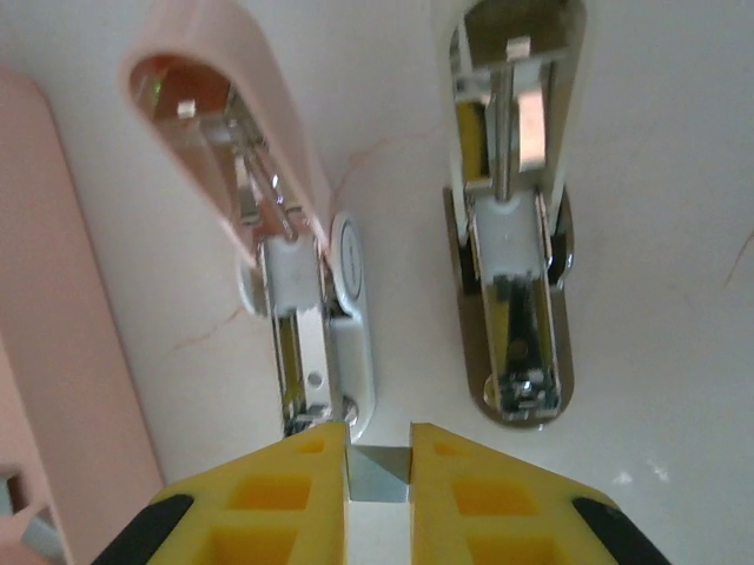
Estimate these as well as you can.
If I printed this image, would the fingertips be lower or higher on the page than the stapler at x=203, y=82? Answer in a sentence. The fingertips are lower in the image.
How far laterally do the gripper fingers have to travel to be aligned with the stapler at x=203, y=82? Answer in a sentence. I need to move sideways to line up with the stapler at x=203, y=82, and the move is 2.9 cm to the left.
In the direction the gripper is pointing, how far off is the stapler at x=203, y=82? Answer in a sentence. Looking down the gripper's axis, the fingertips are behind the stapler at x=203, y=82 by 1.1 cm.
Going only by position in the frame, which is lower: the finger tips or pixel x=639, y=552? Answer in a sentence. Pixel x=639, y=552 is lower in the frame.
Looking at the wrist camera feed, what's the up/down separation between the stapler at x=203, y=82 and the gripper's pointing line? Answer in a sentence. Viewed through the wrist-mounted camera, the stapler at x=203, y=82 is displaced vertically from the gripper's boresight by 6.8 cm up.
